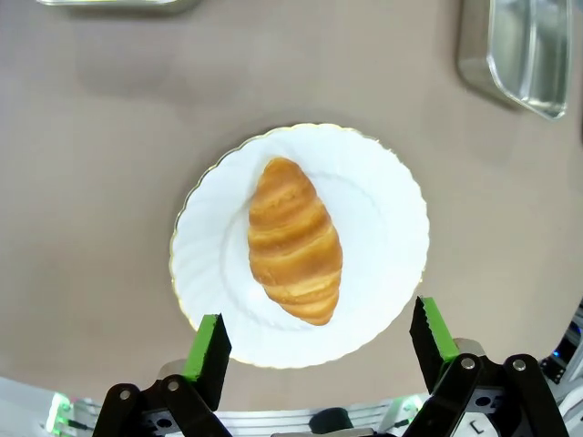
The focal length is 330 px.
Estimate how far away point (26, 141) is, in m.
0.19
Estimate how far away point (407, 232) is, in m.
0.28
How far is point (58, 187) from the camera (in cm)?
20.6
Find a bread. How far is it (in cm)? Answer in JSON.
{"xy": [293, 240], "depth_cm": 22.2}
